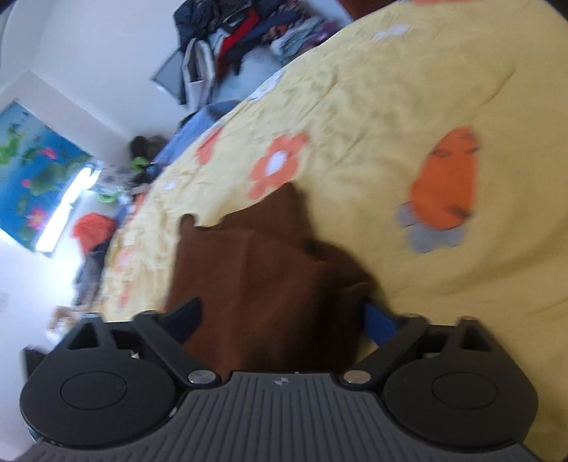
1. Please report the distance between the lens and the spot at (107, 421). Round it.
Looks like 3 cm.
2. Please report the distance between the lens and the spot at (134, 155). Round it.
Looks like 258 cm.
3. Please report the distance between the lens and the spot at (451, 150). Round it.
Looks like 15 cm.
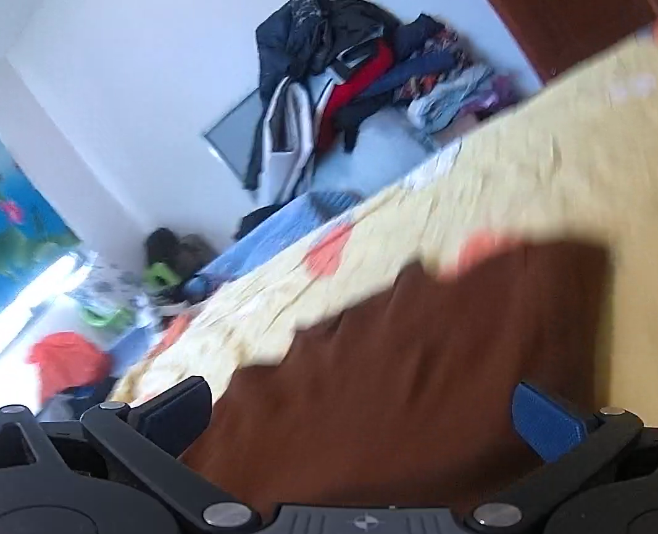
4. Please report the distance between the lens and the spot at (287, 362). Round it.
Looks like 45 cm.
5. Please report the distance between the lens and the spot at (597, 439). Round it.
Looks like 7 cm.
6. Please report the distance between the lens and the spot at (583, 211). Round it.
Looks like 30 cm.
